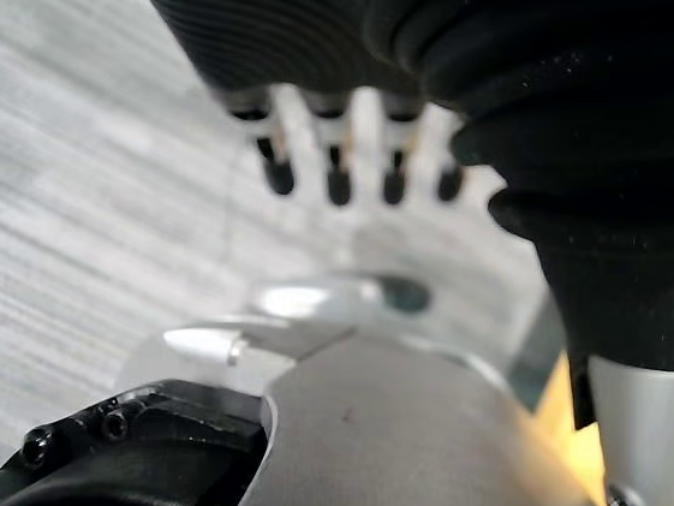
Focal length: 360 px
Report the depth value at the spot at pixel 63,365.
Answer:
Approximately 52.0 cm.
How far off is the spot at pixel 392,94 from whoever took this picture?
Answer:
Approximately 11.1 cm.
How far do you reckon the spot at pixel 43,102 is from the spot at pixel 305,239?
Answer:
Approximately 41.0 cm.
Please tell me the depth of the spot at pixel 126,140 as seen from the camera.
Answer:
Approximately 54.8 cm.
